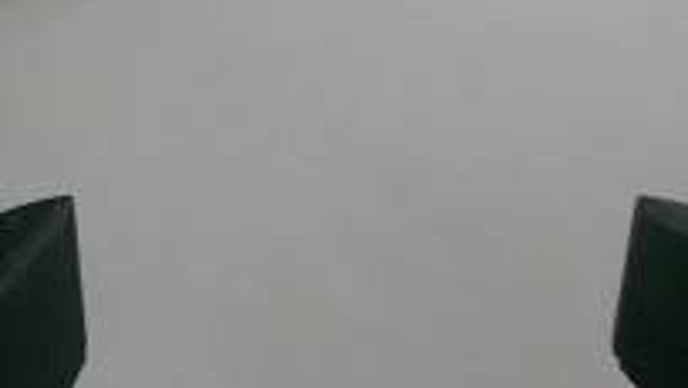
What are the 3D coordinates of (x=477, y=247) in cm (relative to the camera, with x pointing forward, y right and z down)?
(27.6, 4.9, 2.0)

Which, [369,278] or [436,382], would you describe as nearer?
[436,382]

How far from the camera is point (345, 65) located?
1.134ft

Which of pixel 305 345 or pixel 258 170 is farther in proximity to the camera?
pixel 258 170

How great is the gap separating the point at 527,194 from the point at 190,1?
20.4cm

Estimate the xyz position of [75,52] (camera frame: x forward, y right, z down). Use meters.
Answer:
(0.358, -0.134, -0.071)

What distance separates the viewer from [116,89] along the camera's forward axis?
0.340m

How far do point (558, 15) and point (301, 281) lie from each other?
0.634 ft

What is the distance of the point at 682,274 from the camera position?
0.092m

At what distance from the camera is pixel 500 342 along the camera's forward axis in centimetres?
25.1

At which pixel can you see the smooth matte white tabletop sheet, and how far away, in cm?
(379, 109), 32.6 cm

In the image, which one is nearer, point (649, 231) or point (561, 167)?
point (649, 231)

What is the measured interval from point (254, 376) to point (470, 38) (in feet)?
0.646

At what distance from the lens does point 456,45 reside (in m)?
0.352

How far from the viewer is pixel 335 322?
25.7 centimetres

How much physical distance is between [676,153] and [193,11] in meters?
0.236

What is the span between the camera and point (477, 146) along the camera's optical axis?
309 millimetres

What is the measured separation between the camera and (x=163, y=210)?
0.957ft
